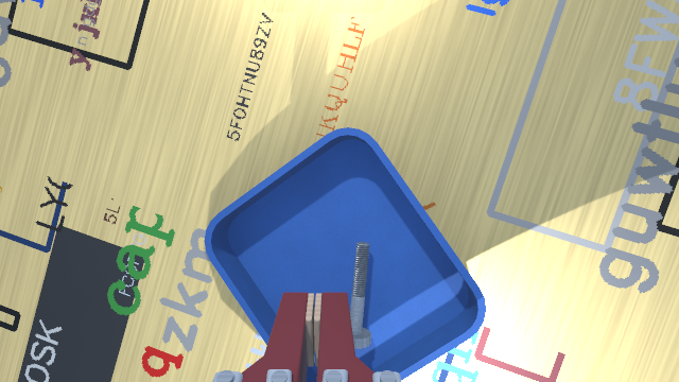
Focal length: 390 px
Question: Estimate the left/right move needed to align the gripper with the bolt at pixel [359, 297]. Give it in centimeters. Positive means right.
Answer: +1.8

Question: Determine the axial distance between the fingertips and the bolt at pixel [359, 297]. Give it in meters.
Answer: 0.016

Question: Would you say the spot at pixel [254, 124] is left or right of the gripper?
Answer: left

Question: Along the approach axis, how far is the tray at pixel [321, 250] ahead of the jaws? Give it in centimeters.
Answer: 3.4

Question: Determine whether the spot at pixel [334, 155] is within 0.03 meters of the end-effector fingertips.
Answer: no

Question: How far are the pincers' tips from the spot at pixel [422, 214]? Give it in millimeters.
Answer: 58

